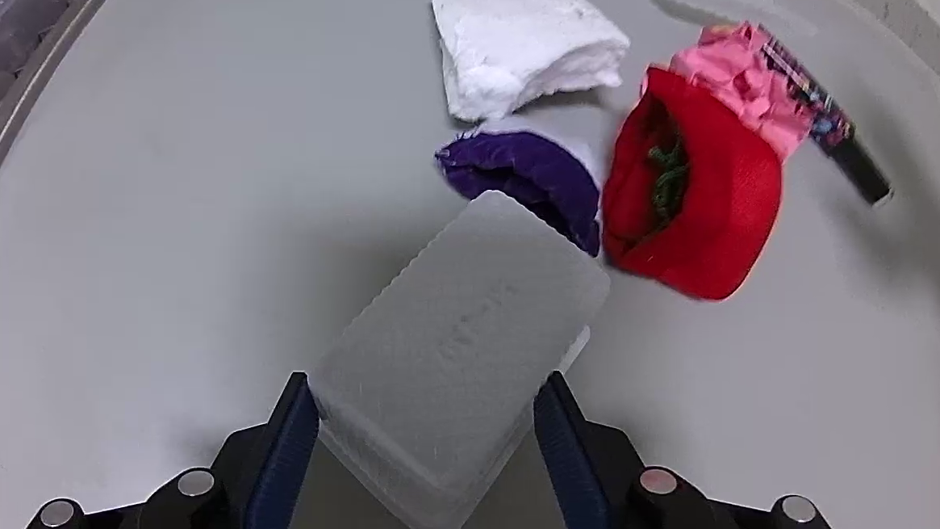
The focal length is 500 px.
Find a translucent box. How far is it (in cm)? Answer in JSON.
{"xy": [463, 355], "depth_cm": 10.4}
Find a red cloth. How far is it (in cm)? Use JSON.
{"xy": [705, 194], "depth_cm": 12.0}
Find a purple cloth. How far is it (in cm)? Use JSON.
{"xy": [524, 178], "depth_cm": 13.9}
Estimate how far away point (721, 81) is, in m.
0.156
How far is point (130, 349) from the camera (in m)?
0.130
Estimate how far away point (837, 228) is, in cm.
19.1
